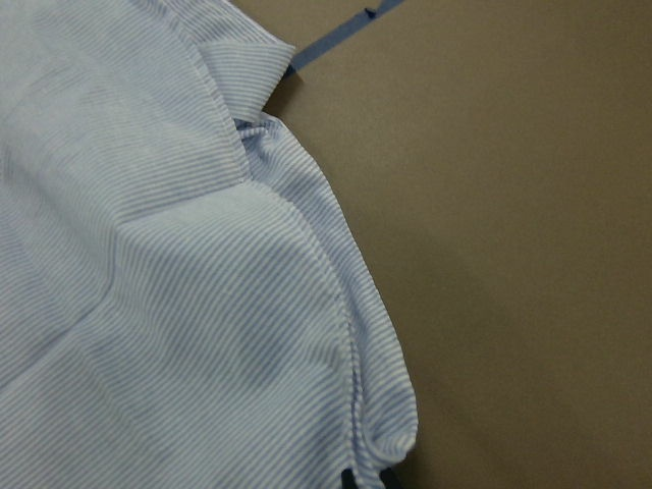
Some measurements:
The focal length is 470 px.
the spot at (338,303) distance from the spot at (2,362) (inches) = 6
measured depth of the spot at (338,303) (inches) = 7
viewer distance to the spot at (493,206) (inches) = 8
the spot at (462,279) depth value (inches) = 8
the spot at (5,392) depth (from camera) (inches) = 8
the spot at (5,392) ↔ the spot at (241,98) distance (inches) = 7
depth reading for the spot at (41,342) (inches) = 8
depth to the spot at (2,362) (inches) = 8
